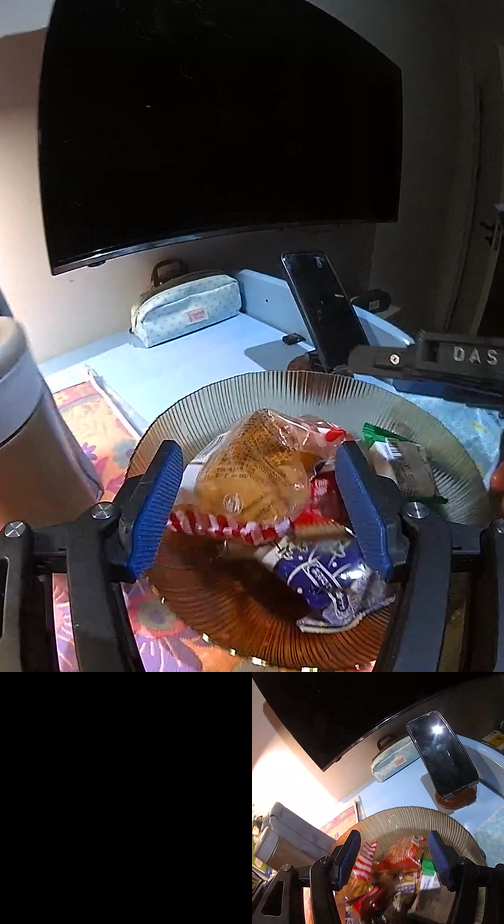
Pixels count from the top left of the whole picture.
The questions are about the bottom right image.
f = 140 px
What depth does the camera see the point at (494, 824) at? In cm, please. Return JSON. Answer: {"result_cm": 11.4}
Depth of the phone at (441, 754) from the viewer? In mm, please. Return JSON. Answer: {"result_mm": 206}
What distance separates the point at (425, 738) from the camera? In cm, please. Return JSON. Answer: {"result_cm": 21.9}
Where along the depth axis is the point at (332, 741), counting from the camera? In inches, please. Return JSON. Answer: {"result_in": 14.3}
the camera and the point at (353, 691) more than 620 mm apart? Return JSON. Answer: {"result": false}
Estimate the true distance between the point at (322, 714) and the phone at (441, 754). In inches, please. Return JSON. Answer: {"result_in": 12.8}
